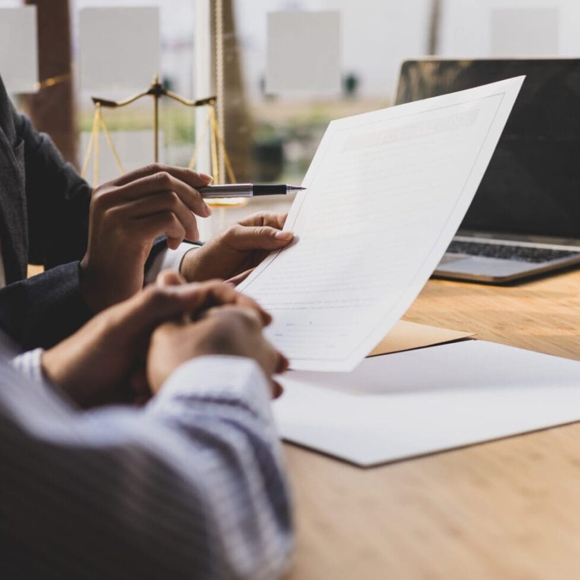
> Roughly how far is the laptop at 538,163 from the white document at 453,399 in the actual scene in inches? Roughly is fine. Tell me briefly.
I get 22 in.
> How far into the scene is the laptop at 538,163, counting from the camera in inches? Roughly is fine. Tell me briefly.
The laptop at 538,163 sits about 55 in away.
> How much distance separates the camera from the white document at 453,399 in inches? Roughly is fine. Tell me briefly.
The camera is 36 in from the white document at 453,399.
